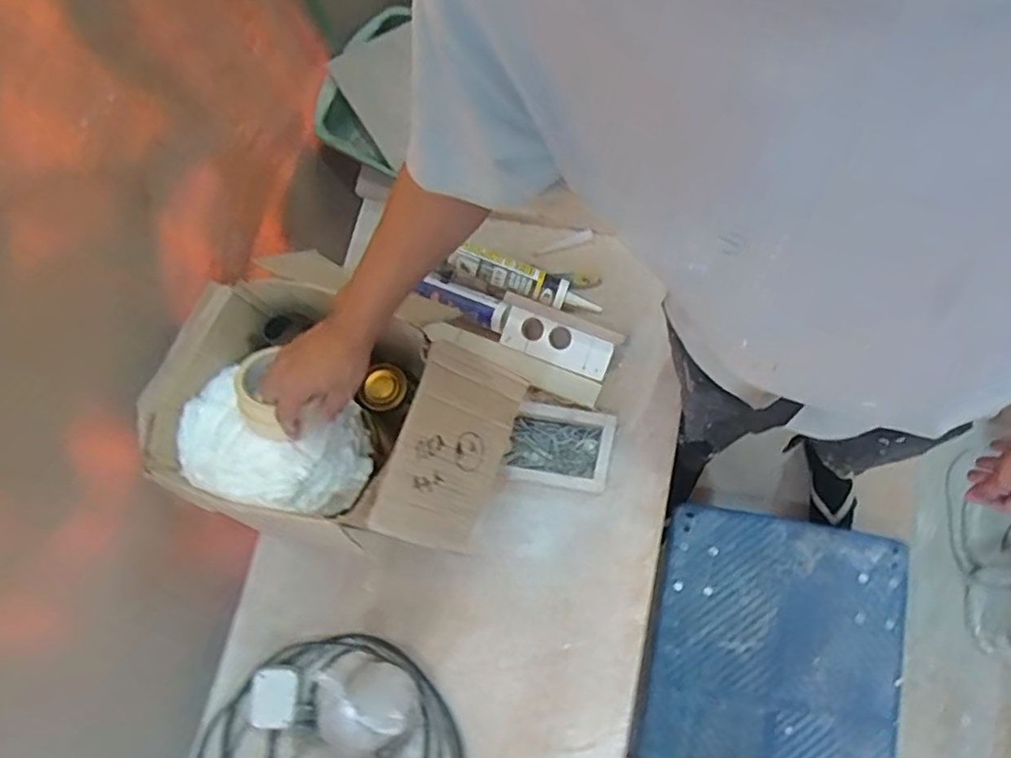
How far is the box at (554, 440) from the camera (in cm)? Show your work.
Edges: (511, 435), (610, 456)
Actual size ~ 16.0 cm
Size in pixels = sqrt((610 - 511)**2 + (456 - 435)**2) = 101 px
Focal length ~ 640 px
Distance from the camera = focal length * actual size / size in pixels = 640 * 16.0 / 101 = 101.4 cm
